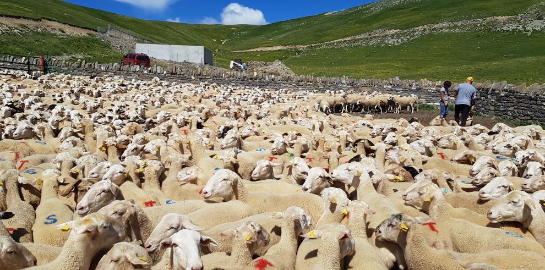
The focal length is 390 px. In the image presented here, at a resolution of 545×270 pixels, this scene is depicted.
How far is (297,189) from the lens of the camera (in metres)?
6.67

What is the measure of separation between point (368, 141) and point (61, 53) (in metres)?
37.9

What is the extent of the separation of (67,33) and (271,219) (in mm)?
57619

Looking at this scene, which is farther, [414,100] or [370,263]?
[414,100]

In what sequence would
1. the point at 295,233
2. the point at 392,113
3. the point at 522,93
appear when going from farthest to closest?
1. the point at 392,113
2. the point at 522,93
3. the point at 295,233

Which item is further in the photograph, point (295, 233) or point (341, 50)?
point (341, 50)

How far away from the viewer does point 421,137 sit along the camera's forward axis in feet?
35.5

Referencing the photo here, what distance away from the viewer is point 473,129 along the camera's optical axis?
41.3 ft

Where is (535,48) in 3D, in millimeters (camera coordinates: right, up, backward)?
(35851, 11788, -53125)

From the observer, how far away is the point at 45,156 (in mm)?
7855

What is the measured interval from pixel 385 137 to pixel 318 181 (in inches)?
231

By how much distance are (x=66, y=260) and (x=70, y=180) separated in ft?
8.90

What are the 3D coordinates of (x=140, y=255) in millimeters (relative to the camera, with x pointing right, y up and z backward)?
(-1247, -1136, -3670)

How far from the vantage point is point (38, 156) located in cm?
777

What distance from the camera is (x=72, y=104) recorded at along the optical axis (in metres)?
14.8

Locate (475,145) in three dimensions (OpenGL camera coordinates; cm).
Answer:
(529, -27, -1016)

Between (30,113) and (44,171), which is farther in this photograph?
(30,113)

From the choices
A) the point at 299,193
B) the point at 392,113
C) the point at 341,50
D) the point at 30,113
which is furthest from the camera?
the point at 341,50

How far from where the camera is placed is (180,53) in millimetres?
47812

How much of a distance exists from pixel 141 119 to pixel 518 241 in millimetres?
10990

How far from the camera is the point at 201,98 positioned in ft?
59.5

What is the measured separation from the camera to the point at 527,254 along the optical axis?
4316mm

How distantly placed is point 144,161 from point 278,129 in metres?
5.61
